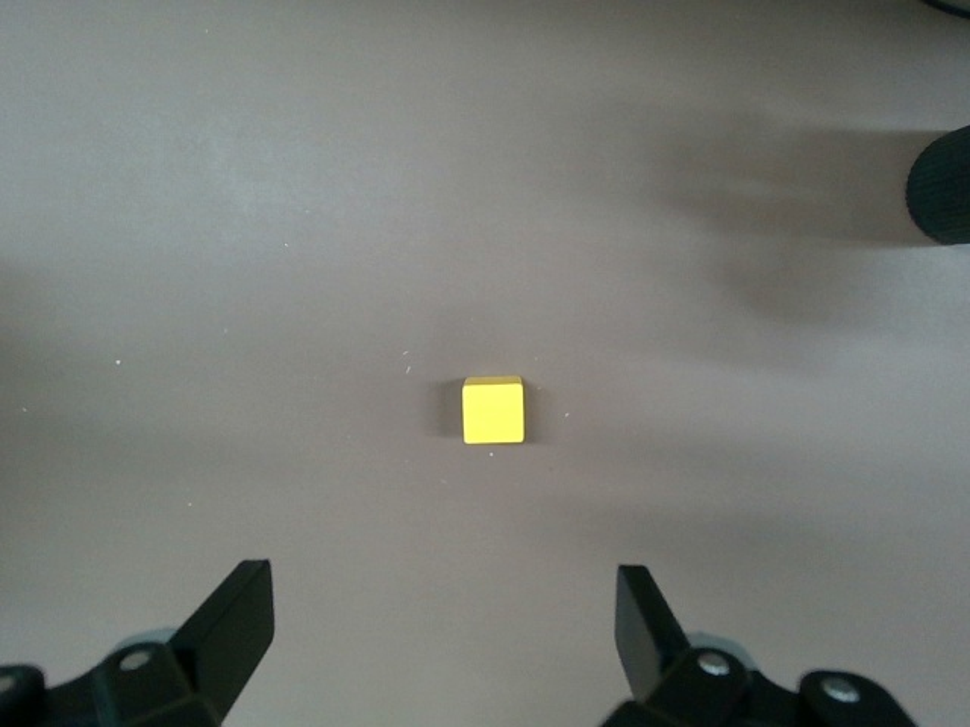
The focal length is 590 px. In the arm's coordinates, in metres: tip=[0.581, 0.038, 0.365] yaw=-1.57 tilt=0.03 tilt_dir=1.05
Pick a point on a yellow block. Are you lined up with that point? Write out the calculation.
Yellow block: at (493, 411)
Going straight down, the gripper lands at: (483, 399)
Error right in the picture: about 0.008 m
Error up in the picture: about -0.010 m
Picture right, in the arm's axes = (cos(yaw), sin(yaw)) = (cos(-1.57), sin(-1.57)) = (0.001, -1.000)
Picture up, in the arm's axes = (-sin(yaw), cos(yaw)) = (1.000, 0.001)
Move = error right * picture right + error up * picture up = 0.008 * (0.001, -1.000) + (-0.010) * (1.000, 0.001) = (-0.010, -0.008) m
Goal = tip + move = (0.581, 0.038) + (-0.010, -0.008) = (0.571, 0.030) m
Distance to move = sqrt((-0.010)^2 + (-0.008)^2) = 0.013 m
Lined up (within 0.02 m)? 0.013 < 0.02, so yes
